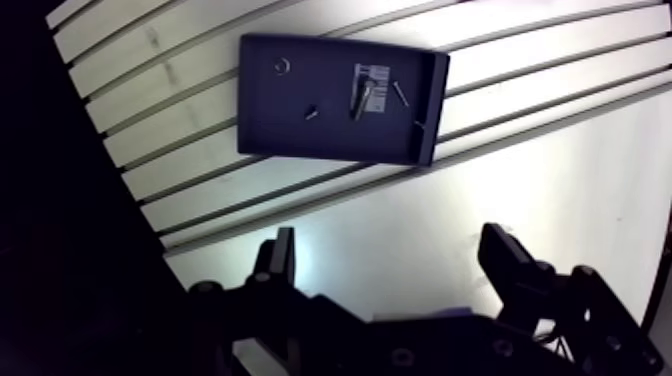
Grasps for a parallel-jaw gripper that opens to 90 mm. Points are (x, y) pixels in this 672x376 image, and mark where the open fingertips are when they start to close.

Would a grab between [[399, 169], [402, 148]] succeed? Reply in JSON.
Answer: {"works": false, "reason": "off_balance"}

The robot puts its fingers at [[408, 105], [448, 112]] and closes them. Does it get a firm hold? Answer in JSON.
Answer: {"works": true}

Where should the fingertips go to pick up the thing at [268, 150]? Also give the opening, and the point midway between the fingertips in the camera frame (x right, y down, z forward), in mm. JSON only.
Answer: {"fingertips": [[334, 163], [336, 142]], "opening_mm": 25, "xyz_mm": [15, -42, 418]}

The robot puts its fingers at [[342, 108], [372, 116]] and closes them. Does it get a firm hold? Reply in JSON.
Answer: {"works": true}

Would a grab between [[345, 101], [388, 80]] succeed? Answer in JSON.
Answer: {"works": false, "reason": "slips"}

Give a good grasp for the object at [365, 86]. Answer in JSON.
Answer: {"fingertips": [[350, 72], [382, 108]]}

